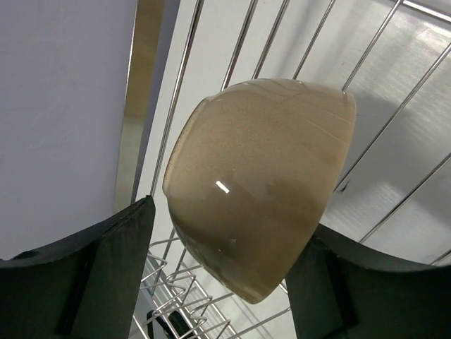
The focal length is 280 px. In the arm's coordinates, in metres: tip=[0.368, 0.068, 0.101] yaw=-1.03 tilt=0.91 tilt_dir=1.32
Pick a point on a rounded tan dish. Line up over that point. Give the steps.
Rounded tan dish: pixel (258, 152)
Spot straight below the gripper: (297, 169)
Offset right in the picture ≈ 0.048 m (measured parallel to the ground, though from here the point appears left of the landing spot)
Offset up in the picture ≈ 0.040 m
Picture right, in the arm's axes = (cos(yaw), sin(yaw)) = (cos(-1.03), sin(-1.03)) = (0.515, -0.857)
Picture up, in the arm's axes = (-sin(yaw), cos(yaw)) = (0.857, 0.515)
Move = offset right * picture right + offset up * picture up = 0.048 * (0.515, -0.857) + 0.040 * (0.857, 0.515) = (0.059, -0.021) m
New position = tip + move = (0.368, 0.068) + (0.059, -0.021) = (0.427, 0.047) m
Length of the move = sqrt(0.059^2 + (-0.021)^2) = 0.063 m
Lined up to begin with (within 0.02 m)? 0.063 >= 0.02, so no
